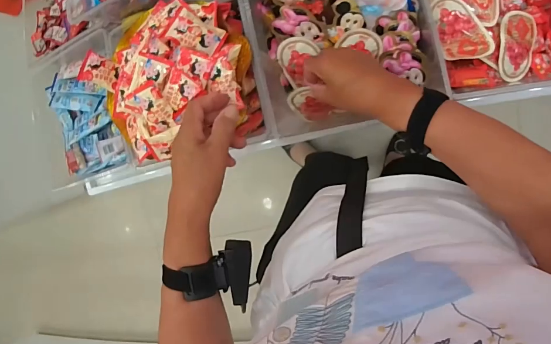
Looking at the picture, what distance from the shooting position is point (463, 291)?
17.3 centimetres

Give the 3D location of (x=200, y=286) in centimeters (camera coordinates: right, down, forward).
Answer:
(-7.9, 11.7, 35.4)

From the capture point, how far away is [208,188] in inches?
14.36

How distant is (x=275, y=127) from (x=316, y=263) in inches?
8.92

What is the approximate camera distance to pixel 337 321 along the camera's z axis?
20.2cm

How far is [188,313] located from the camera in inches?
13.46

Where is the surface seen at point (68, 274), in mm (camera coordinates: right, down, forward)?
(-1352, 630, 1984)

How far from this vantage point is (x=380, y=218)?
0.331 m

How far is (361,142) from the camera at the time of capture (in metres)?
1.523

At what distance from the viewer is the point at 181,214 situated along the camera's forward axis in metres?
0.353

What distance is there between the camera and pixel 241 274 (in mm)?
384

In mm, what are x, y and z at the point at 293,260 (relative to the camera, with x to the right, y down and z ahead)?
(17, 91, 362)

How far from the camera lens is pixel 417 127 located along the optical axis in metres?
0.335
